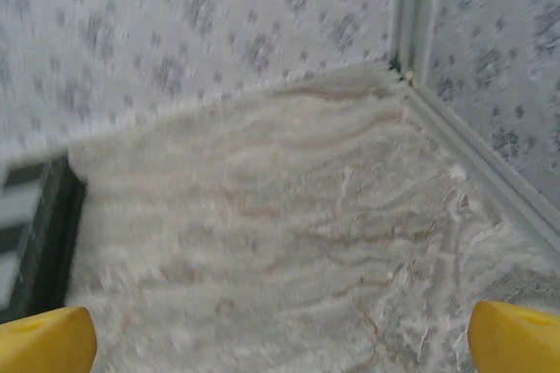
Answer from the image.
the chessboard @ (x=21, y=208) lateral position vs fingertips: Left by 0.220 m
the chessboard depth (from camera): 0.323 m
